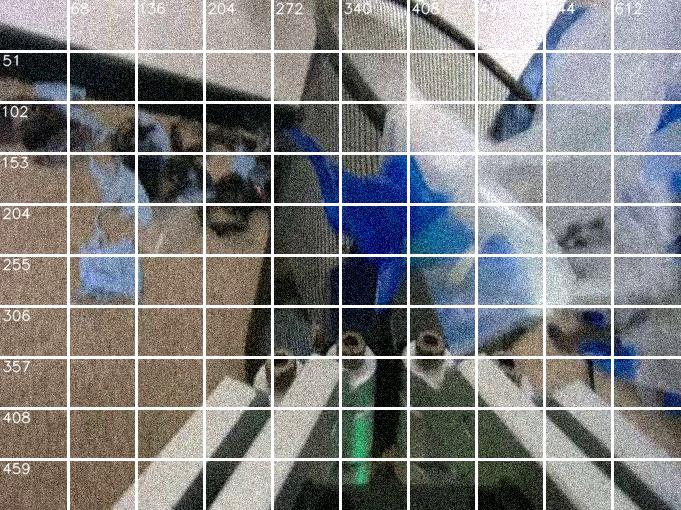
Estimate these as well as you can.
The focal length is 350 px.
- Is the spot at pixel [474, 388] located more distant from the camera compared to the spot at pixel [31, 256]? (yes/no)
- no
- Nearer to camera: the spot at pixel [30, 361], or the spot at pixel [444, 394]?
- The spot at pixel [444, 394] is closer to the camera.
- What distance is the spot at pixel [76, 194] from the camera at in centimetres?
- Close to 37.2 cm.
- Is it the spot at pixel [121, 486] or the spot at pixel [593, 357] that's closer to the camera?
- The spot at pixel [121, 486], it seems.
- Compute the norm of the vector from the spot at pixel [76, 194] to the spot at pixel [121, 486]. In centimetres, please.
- Somewhere around 24.0 cm.
